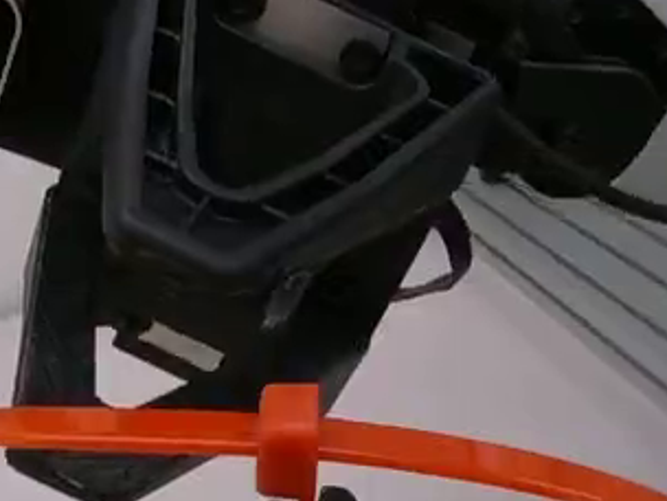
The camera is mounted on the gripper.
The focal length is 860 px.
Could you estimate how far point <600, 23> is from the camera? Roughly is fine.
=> Roughly 10 in from the viewpoint.
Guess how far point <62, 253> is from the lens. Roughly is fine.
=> The depth is 6 in.
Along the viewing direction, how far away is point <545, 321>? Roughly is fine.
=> Looks like 27 in.
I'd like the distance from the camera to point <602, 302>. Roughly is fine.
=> Around 26 in.
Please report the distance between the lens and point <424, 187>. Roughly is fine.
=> About 5 in from the camera.
